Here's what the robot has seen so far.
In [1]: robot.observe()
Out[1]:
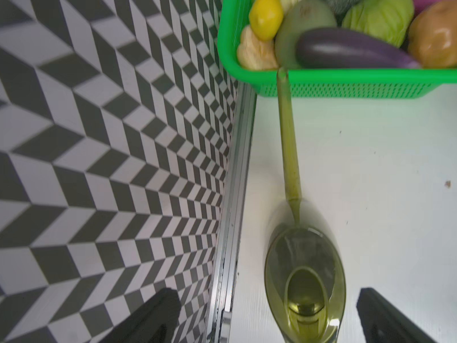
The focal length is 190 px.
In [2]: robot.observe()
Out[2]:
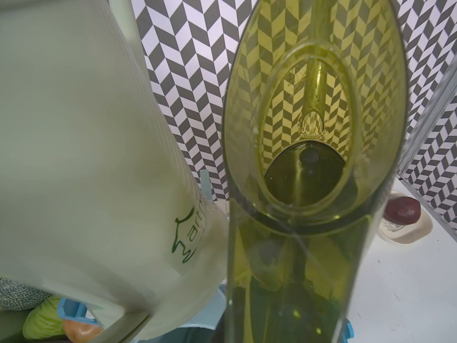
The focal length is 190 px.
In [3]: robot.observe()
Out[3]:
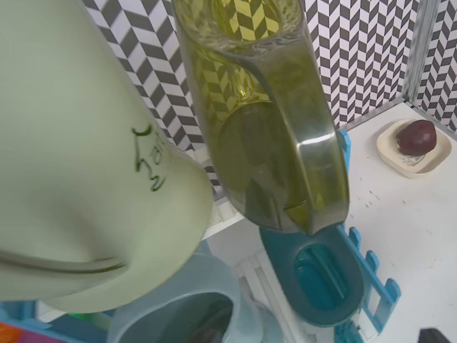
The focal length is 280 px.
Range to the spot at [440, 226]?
45.4 cm.
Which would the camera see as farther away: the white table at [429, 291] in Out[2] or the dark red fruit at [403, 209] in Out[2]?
The dark red fruit.
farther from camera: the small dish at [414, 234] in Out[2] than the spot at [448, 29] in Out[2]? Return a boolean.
True
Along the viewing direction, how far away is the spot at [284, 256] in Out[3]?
30.9 cm.
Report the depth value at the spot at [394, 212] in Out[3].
49.7 cm.
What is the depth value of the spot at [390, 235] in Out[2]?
45.3 cm.
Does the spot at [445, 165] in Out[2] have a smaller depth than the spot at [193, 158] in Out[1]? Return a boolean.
False
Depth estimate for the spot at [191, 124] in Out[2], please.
42.8 cm.
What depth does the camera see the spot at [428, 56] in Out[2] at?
38.2 cm.
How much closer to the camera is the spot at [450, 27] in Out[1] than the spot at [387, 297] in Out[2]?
16.1 cm.
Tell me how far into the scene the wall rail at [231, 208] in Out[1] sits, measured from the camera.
36.7 cm.
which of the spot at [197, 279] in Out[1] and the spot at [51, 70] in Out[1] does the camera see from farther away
The spot at [197, 279] in Out[1].
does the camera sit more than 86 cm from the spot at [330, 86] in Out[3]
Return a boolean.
False
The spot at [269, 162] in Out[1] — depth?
35.3 cm.
